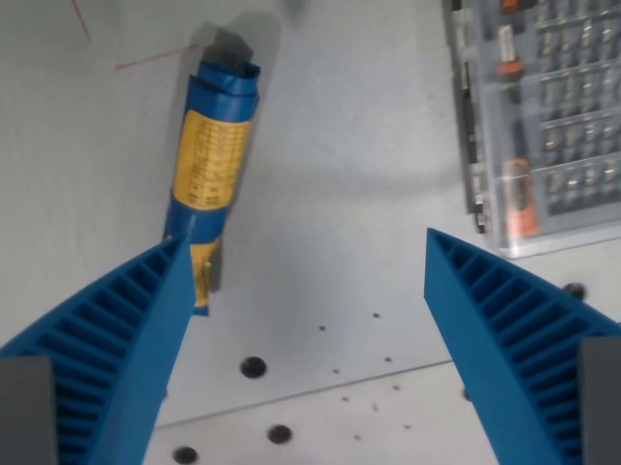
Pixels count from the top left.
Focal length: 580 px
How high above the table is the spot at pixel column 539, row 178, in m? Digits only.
0.017
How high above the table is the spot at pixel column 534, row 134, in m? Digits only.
0.016
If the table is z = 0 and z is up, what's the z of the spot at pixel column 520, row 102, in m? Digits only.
0.016
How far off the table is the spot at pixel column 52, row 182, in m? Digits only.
0.000
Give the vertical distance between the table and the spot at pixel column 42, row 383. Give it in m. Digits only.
0.247
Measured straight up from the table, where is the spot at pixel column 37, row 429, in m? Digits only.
0.252
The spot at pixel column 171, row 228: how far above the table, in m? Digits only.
0.029
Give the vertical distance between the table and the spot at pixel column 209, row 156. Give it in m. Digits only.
0.036
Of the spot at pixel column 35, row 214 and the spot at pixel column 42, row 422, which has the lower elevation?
spot at pixel column 35, row 214
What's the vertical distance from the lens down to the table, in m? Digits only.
0.317
